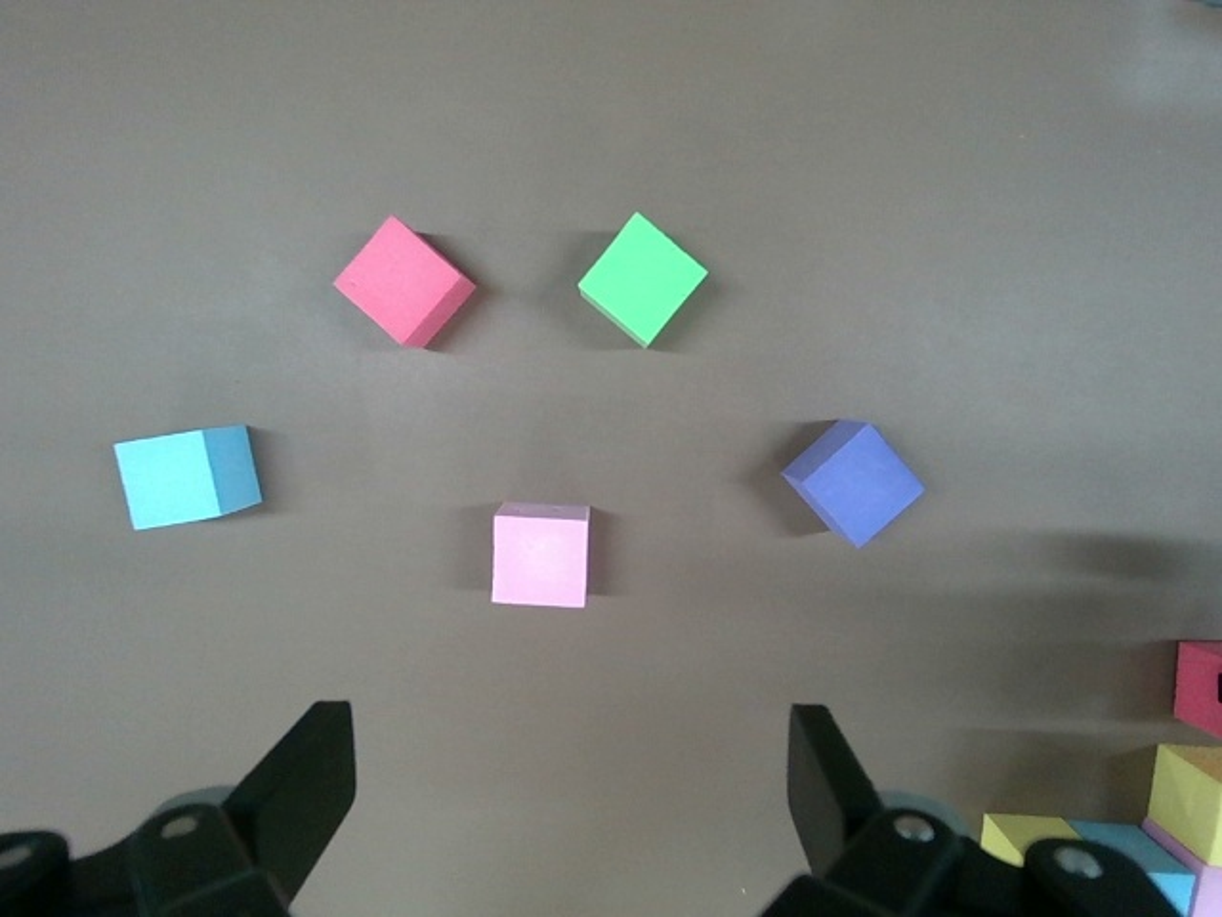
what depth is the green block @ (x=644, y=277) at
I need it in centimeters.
47.3 cm
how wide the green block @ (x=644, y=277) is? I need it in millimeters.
61 mm
